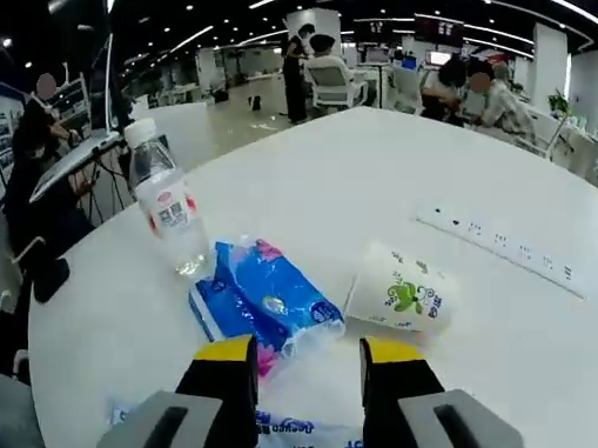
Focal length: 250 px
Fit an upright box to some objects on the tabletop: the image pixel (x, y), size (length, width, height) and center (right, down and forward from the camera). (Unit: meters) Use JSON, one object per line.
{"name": "white paper cup", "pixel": [391, 288], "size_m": [0.082, 0.041, 0.067], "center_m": [0.081, 0.062, 0.176]}

